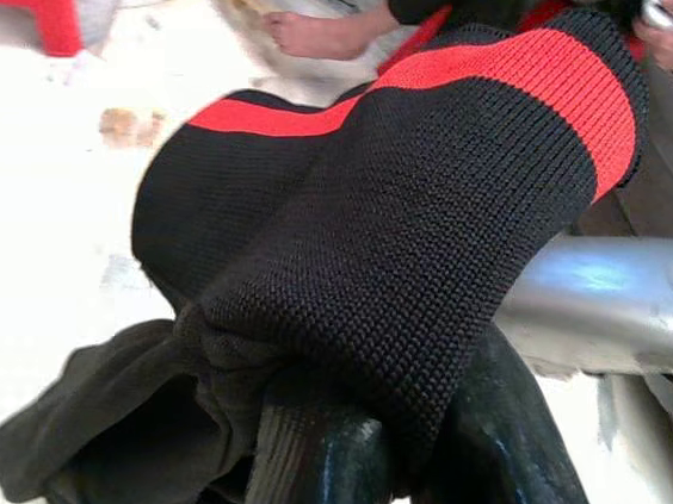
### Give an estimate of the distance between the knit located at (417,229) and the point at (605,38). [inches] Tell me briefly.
About 1.8 inches apart.

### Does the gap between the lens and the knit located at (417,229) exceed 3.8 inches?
no

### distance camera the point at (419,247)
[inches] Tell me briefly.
Somewhere near 2.4 inches.

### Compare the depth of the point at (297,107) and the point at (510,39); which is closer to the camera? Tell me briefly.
The point at (510,39) is closer to the camera.

